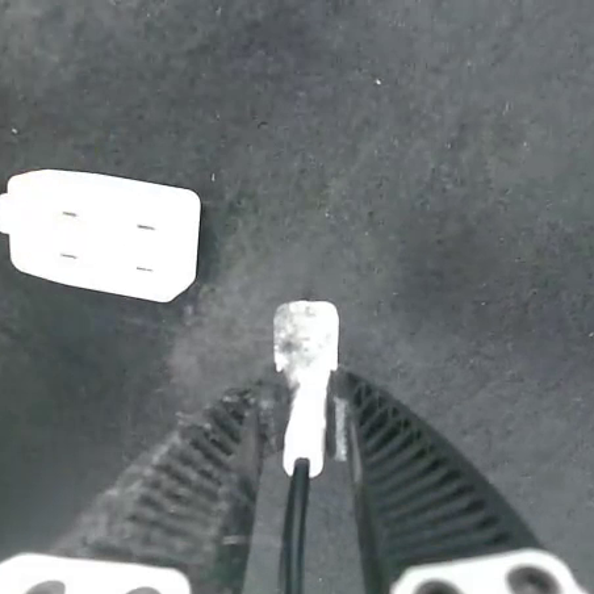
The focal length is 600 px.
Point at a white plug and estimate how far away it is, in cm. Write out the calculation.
Position in the image: (91, 230)
Opposite edges: (86, 287), (106, 176)
Apparent size = sqrt((106 - 86)^2 + (287 - 176)^2) = 113 px
Real size ≈ 3.3 cm
Distance from the camera = focal length * real size / apparent size = 600 * 3.3 / 113 = 17.5 cm
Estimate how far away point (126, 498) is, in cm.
9.1
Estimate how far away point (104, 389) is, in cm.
20.1
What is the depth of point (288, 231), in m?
0.181
